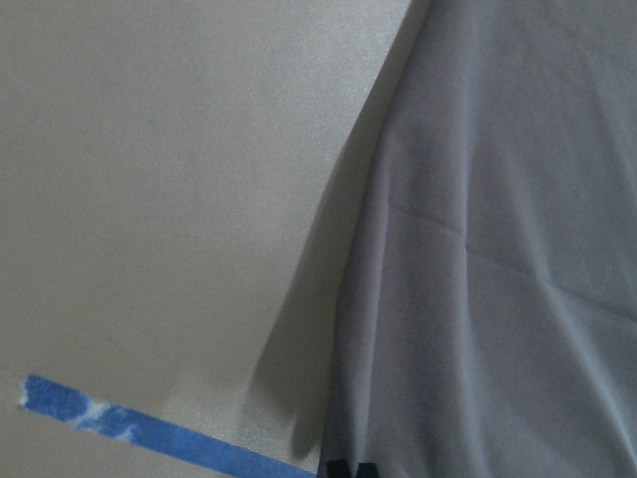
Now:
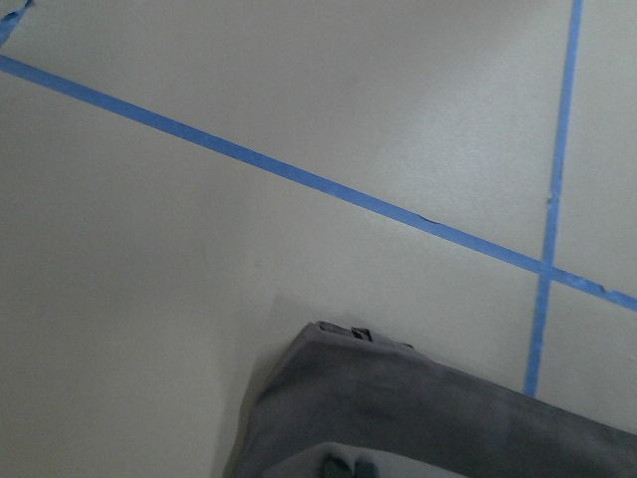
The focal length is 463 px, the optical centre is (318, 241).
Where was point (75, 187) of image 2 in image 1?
out of view
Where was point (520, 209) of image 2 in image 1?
out of view
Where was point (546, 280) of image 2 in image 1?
out of view
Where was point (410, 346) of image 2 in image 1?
out of view
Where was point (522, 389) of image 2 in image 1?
out of view
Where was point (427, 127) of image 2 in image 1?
out of view
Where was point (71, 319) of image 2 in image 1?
out of view
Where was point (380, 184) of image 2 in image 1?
out of view
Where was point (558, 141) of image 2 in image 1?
out of view
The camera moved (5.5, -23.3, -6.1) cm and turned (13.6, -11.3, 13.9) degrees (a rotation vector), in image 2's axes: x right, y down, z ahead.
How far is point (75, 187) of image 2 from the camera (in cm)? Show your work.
Same point in image 1: out of view, so can't triangulate
Depth by eye ≈ 28.0 cm
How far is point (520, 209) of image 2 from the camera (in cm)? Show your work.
Same point in image 1: out of view, so can't triangulate
Depth by eye ≈ 34.6 cm
